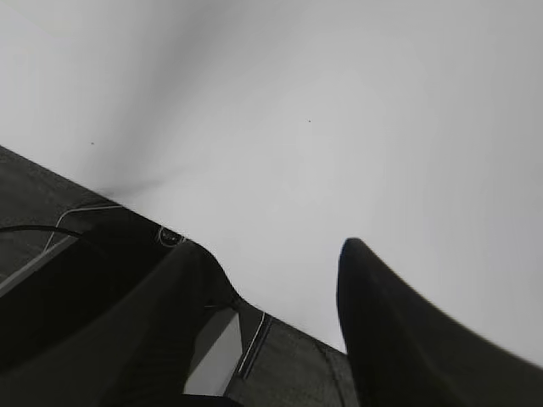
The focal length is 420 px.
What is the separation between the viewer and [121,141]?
1.172ft

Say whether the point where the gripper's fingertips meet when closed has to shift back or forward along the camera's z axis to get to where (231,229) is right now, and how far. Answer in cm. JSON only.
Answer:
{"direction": "forward", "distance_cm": 22.2}

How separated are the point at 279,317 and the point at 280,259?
45 millimetres

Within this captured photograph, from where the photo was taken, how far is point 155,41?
362 millimetres

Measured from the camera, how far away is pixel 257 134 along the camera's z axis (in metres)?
0.347

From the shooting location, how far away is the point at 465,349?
6.9 centimetres

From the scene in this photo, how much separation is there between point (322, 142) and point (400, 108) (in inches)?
2.69

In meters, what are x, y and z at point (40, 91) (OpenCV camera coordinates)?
(-0.205, -0.085, 0.369)

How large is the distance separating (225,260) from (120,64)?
193mm

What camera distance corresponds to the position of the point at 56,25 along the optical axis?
373 mm

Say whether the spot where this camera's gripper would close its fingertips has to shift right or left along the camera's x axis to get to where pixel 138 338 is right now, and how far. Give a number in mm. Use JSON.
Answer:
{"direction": "left", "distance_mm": 22}

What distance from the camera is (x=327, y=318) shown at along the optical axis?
0.330m

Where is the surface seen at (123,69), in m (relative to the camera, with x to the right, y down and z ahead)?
(-0.130, -0.102, 0.363)

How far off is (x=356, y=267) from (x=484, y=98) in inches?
11.48

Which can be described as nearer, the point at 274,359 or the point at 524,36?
the point at 524,36

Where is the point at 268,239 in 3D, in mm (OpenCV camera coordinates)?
(-4, 42, 339)

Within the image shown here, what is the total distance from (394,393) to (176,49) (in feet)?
1.121

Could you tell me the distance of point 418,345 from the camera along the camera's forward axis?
7.0cm

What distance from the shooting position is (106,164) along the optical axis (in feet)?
1.170

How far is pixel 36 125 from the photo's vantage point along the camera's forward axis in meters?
0.366

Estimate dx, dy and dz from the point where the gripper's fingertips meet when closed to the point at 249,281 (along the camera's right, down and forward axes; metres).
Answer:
(-0.018, 0.050, 0.217)

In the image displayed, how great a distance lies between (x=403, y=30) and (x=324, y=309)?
0.771 feet

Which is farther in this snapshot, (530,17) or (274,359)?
(274,359)

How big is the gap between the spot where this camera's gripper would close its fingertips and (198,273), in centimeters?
2.0

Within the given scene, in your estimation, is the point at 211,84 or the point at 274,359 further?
the point at 274,359
